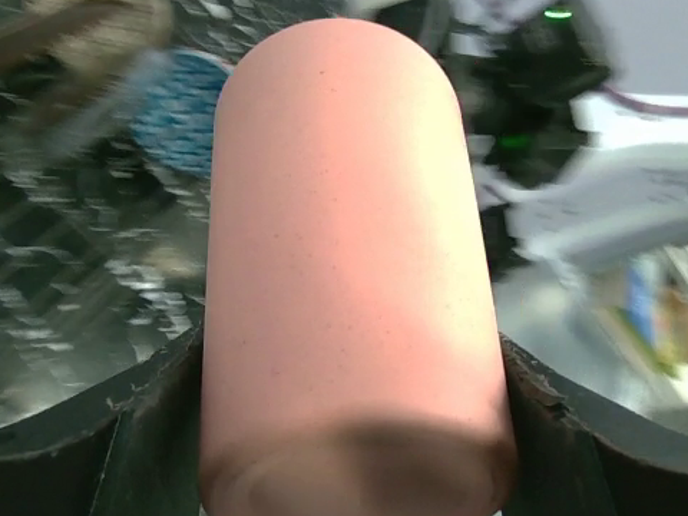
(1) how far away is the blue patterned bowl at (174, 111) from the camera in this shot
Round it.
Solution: about 53 centimetres
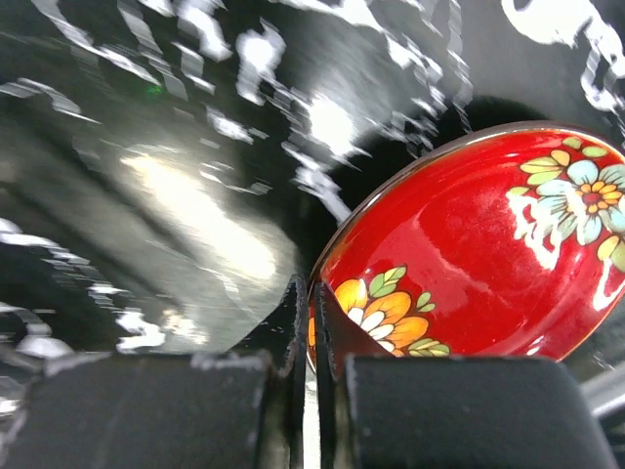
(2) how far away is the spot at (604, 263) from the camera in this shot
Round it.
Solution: about 18 centimetres
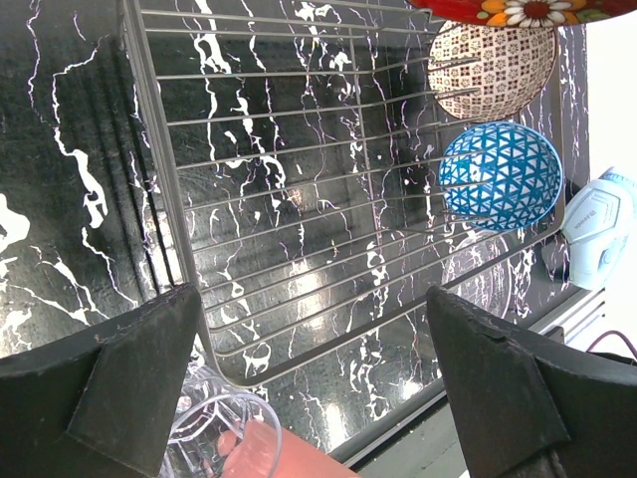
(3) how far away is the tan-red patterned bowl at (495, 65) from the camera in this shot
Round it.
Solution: about 37 centimetres
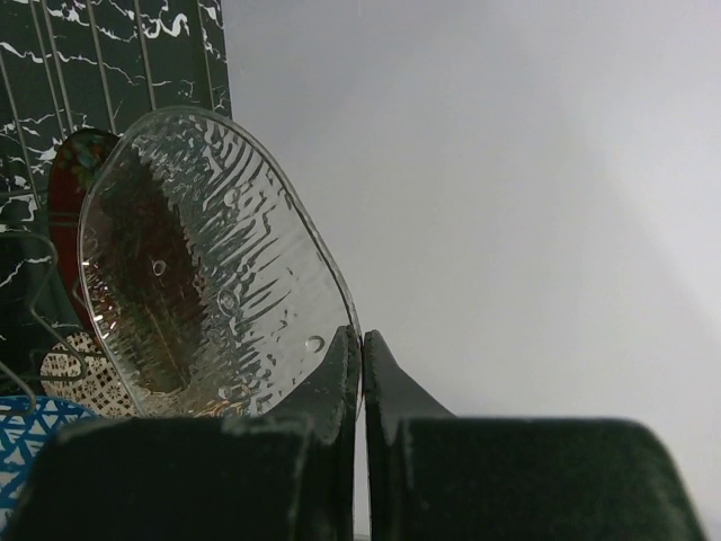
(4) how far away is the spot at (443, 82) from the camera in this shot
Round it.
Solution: about 51 centimetres
